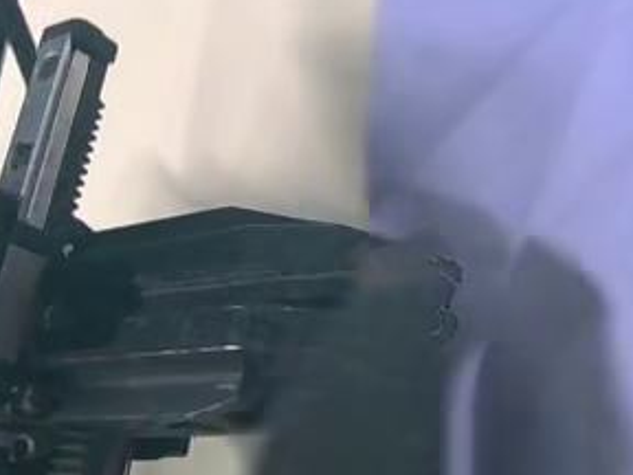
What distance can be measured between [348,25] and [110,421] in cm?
11.9

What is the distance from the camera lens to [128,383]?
0.450 ft

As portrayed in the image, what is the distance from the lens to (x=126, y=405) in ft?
0.45

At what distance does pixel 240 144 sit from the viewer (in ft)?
0.89

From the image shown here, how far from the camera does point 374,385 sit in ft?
0.23

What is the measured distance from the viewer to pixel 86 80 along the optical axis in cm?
17.3

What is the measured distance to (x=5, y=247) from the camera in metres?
0.15

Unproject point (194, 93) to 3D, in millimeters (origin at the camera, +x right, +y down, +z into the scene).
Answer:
(-42, -51, 308)

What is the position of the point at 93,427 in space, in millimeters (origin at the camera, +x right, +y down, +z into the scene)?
(-35, 30, 148)

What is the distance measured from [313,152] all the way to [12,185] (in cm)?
8.5

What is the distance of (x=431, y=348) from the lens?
0.07m

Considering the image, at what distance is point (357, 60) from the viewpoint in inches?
8.29

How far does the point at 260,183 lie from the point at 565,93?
0.430ft

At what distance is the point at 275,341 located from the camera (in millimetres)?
123

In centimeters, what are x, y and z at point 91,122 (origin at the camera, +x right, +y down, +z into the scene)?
(-4.3, -2.3, 17.4)

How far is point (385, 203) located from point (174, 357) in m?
0.06
